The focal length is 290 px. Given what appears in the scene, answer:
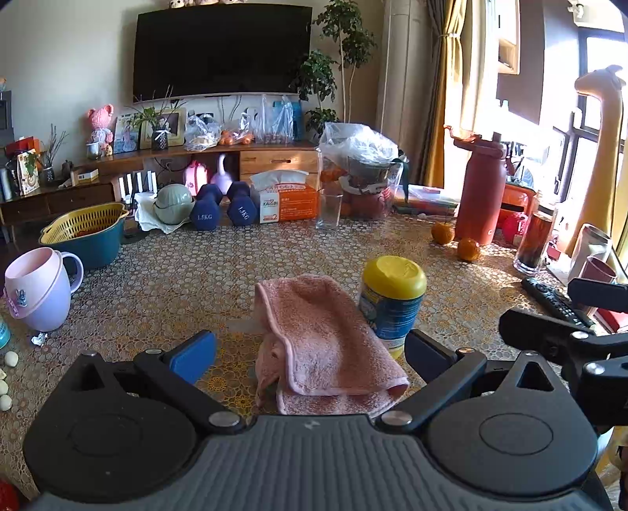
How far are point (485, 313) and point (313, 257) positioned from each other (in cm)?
29.9

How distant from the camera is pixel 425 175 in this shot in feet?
5.418

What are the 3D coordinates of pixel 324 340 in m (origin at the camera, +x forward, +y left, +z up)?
(0.256, -0.012, -0.069)

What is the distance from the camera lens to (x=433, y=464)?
44 mm

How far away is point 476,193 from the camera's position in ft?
1.836

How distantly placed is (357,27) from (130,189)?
1.815 metres

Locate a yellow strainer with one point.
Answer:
[84, 232]

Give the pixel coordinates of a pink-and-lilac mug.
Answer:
(37, 291)

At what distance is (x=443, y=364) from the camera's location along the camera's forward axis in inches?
3.71

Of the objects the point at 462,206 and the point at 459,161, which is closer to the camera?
the point at 462,206

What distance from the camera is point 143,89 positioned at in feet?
4.748

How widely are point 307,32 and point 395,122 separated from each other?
843 mm

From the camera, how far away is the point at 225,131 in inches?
66.48

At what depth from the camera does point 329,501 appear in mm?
38

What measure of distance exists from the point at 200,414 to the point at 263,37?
204.4 cm

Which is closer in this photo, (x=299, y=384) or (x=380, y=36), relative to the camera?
(x=299, y=384)

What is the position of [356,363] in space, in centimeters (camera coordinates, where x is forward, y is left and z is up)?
(24.7, -4.0, -8.9)

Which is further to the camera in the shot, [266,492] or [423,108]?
[423,108]

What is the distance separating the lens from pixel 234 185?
673 millimetres

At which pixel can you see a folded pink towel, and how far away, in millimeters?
[326, 346], 251 millimeters

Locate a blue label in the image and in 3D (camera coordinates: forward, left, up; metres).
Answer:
[392,300], at (0.248, -0.071, -0.034)
